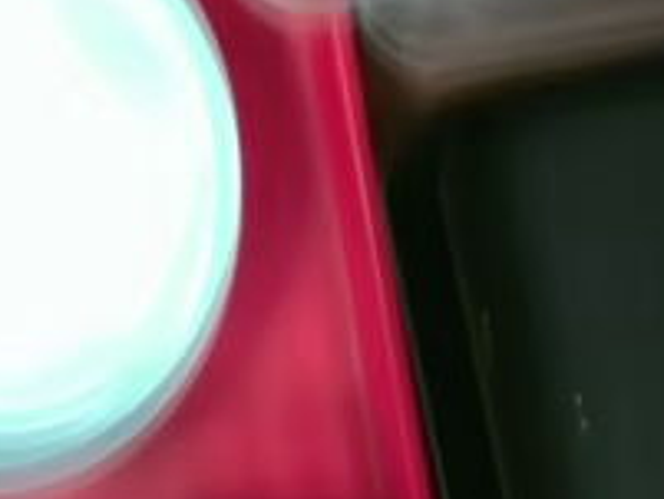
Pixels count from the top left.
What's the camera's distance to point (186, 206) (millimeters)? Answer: 309 mm
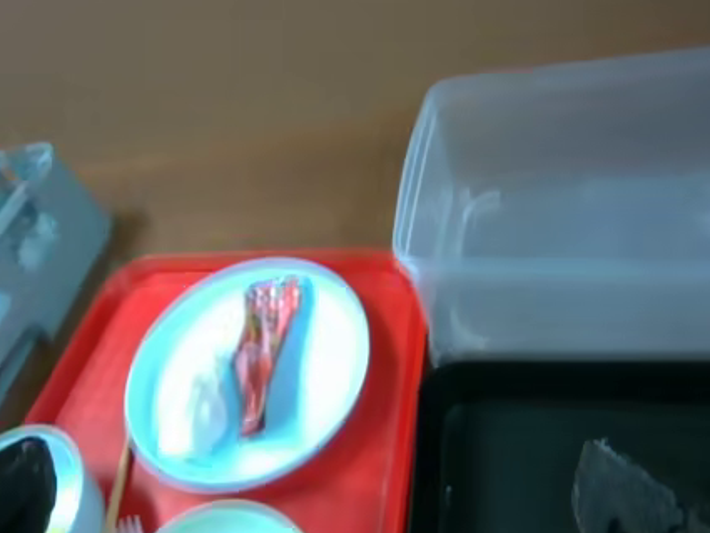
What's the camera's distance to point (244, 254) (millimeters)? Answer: 468 mm
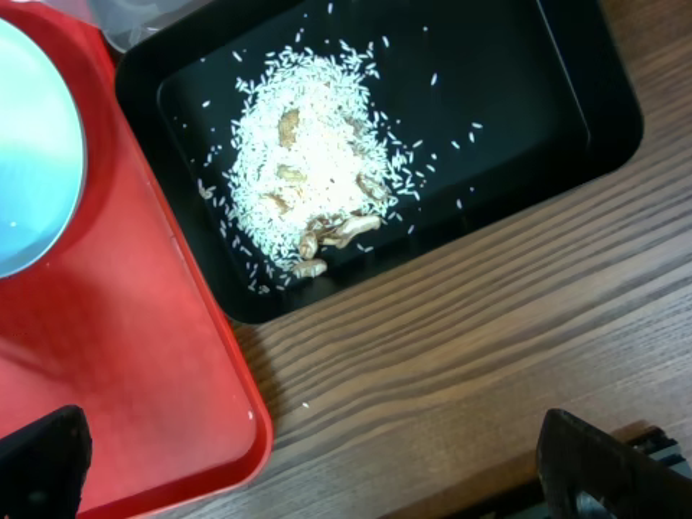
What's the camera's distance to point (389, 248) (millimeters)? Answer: 318 mm
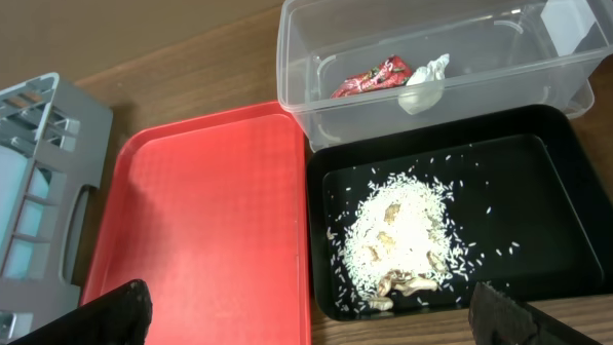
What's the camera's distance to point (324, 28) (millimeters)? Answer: 457 mm
